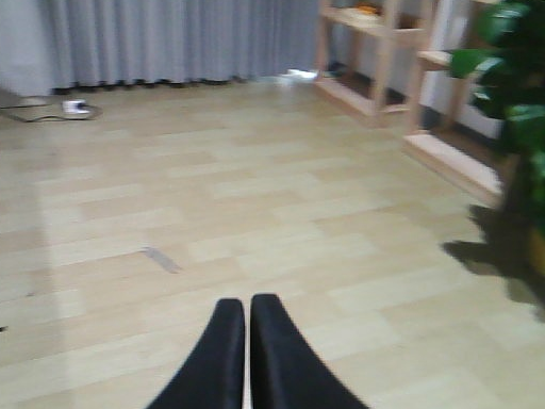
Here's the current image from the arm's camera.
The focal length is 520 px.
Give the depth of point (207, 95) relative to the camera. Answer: 3.10 metres.
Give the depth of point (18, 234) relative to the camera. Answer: 1.72 metres.
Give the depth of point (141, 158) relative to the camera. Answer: 2.30 metres.
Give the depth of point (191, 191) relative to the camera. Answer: 2.08 metres.
